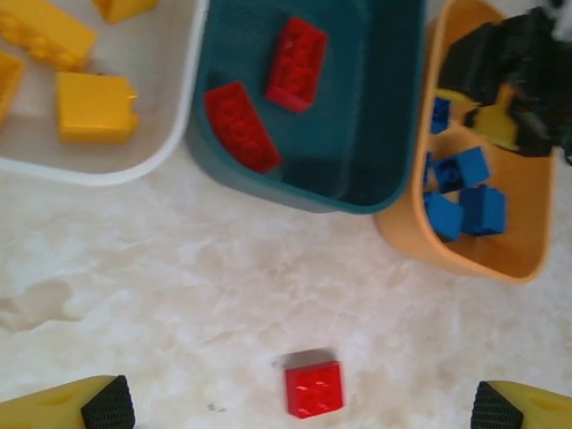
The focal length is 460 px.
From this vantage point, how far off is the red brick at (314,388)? 32 centimetres
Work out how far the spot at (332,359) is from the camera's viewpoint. 35 centimetres
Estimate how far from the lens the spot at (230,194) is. 33 centimetres
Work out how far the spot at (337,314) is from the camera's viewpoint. 36 centimetres
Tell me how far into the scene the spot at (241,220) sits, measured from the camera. 33 centimetres
